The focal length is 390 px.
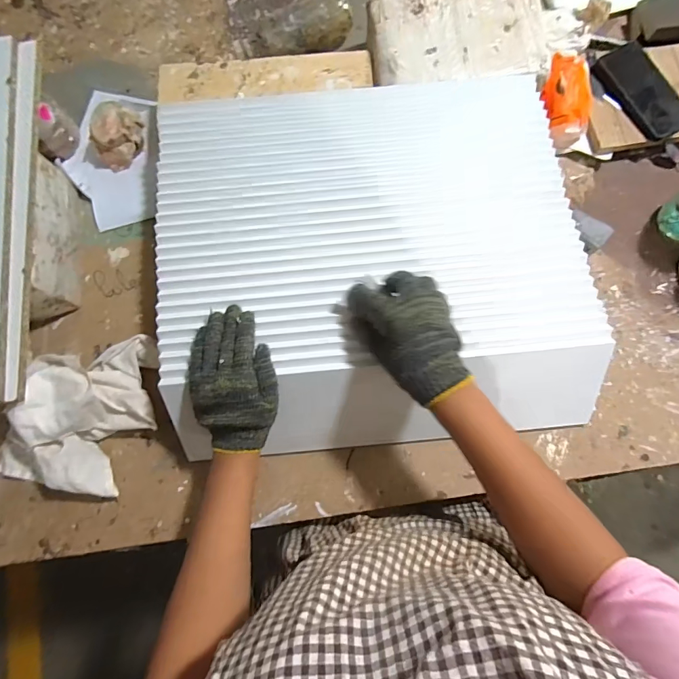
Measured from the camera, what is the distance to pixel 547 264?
0.514m

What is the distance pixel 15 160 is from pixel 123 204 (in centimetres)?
14.6

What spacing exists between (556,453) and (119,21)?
3.411 feet

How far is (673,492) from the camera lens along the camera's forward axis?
1.245 m

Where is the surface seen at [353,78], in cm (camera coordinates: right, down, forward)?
(2.2, -41.1, 60.1)

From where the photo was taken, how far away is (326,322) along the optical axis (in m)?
0.489

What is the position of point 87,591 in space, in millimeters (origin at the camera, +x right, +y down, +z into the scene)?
(-847, 845, 1320)

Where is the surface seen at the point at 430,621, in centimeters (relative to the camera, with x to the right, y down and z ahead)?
(5.3, 16.3, 22.7)

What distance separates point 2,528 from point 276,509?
1.231 ft

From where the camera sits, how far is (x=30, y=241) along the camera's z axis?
0.521 meters

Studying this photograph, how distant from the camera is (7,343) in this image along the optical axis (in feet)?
1.575

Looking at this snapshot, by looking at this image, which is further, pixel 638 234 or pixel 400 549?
pixel 638 234

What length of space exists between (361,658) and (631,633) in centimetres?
19.9

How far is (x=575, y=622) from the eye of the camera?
236 mm

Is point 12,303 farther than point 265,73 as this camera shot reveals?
No

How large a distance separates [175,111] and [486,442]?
619 mm

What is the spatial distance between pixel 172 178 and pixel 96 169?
0.221 m

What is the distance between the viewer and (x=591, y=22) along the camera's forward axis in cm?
63.8

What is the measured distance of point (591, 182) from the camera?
2.070 feet

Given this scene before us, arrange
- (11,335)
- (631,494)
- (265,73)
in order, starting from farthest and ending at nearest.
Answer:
(631,494) → (265,73) → (11,335)

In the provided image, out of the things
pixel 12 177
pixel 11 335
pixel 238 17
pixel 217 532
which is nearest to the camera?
pixel 217 532

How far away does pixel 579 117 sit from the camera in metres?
0.611

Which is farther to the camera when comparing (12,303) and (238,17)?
(238,17)
